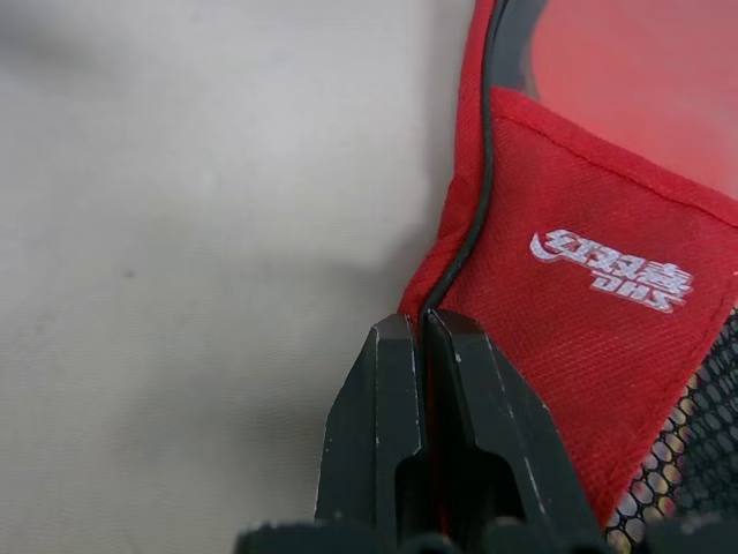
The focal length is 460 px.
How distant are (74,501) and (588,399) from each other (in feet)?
0.347

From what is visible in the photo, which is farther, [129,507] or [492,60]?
[492,60]

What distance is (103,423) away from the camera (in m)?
0.096

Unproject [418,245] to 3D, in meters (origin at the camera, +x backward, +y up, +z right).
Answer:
(-0.121, 0.008, 0.015)

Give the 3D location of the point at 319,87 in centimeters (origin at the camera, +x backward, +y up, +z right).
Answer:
(-12.9, 5.4, -1.2)

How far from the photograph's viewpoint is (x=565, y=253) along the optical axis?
0.106m

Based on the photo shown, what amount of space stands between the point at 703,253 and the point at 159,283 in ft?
0.431

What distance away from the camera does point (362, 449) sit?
61 millimetres

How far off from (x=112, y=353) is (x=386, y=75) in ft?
0.342

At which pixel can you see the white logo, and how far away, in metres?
(611, 274), 0.104 metres

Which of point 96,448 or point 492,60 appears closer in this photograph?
point 96,448

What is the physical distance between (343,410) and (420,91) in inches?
3.96

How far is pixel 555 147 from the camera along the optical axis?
0.118 m

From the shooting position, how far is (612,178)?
0.116 m

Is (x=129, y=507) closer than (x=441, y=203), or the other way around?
(x=129, y=507)

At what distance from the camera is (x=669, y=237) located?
110mm

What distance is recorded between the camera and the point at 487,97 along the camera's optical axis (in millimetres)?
126

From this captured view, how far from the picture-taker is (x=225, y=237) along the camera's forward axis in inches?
4.46
